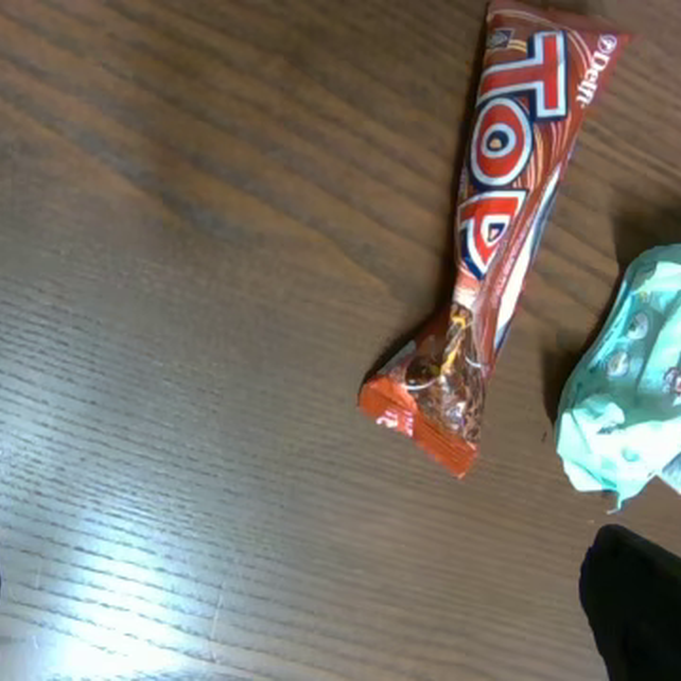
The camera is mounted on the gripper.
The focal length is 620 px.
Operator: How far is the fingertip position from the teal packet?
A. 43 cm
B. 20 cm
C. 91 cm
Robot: B.
